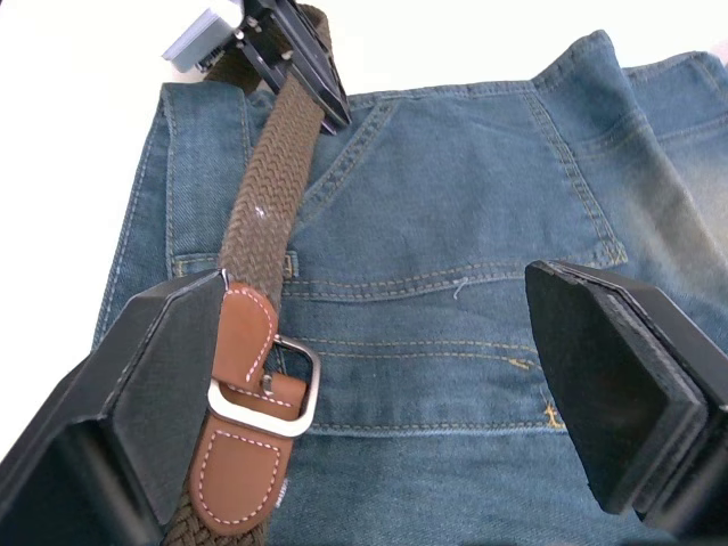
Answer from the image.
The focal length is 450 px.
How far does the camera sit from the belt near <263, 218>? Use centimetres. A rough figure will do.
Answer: about 17 cm
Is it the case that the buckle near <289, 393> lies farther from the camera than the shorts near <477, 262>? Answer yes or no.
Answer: no
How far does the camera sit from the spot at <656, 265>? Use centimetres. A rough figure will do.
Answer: about 25 cm
